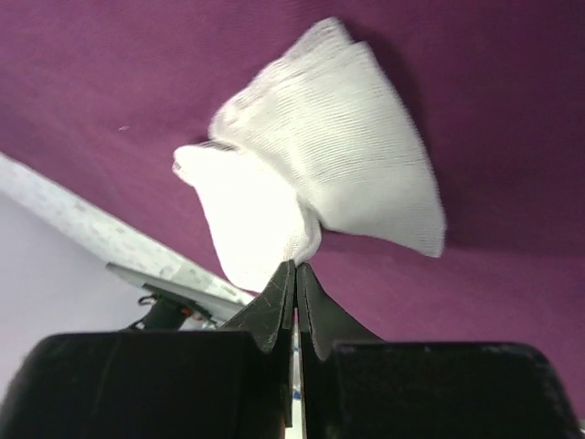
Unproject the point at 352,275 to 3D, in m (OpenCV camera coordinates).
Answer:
(0.026, 0.025, 0.177)

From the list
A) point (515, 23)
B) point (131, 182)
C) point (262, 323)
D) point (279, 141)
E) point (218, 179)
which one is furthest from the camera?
point (131, 182)

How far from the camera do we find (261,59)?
0.09m

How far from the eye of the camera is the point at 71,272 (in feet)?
2.57

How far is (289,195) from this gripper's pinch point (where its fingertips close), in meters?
0.04

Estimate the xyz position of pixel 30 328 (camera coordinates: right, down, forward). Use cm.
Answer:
(-55.8, 21.4, 73.5)

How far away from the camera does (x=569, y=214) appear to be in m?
0.08

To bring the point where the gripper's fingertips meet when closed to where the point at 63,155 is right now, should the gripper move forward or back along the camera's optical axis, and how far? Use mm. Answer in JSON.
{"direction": "forward", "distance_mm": 102}

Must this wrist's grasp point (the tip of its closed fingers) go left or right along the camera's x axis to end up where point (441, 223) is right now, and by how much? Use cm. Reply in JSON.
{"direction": "right", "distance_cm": 4.2}

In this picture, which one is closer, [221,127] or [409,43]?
[409,43]

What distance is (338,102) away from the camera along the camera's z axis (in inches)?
3.32

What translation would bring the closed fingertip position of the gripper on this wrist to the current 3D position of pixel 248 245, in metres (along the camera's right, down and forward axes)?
(-0.021, -0.009, 0.006)

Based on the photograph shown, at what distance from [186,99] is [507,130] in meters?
0.10

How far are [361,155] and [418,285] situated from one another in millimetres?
79

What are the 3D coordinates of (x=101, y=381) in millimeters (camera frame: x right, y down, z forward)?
(-17, 14, 31)

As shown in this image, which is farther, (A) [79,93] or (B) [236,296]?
(B) [236,296]

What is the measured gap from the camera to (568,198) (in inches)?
3.14

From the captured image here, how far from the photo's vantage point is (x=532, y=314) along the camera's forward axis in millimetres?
125

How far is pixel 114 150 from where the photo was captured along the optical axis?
7.69 inches

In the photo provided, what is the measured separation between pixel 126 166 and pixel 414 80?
181 millimetres

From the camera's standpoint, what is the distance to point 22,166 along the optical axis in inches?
14.77

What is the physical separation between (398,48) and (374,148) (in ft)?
0.09

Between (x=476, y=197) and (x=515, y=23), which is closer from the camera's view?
(x=515, y=23)

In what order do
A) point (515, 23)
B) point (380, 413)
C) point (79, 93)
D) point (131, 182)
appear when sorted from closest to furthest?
1. point (380, 413)
2. point (515, 23)
3. point (79, 93)
4. point (131, 182)

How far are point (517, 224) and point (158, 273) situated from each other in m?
0.52

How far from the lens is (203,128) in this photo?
0.13m

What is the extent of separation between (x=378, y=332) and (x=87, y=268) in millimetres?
780
